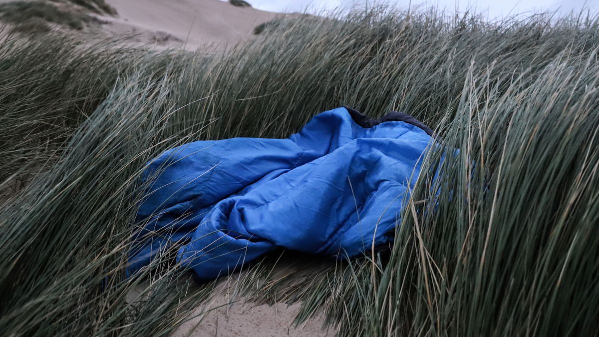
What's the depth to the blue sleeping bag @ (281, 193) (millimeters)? 2820 mm from the camera.
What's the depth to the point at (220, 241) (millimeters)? 2622 mm from the camera.
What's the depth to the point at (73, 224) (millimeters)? 2432 mm from the camera.
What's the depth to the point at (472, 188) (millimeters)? 2201 mm from the camera.
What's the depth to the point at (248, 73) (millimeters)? 3750 mm from the camera.
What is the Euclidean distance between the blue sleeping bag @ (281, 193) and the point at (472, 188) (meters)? That's roughly 0.902 m.
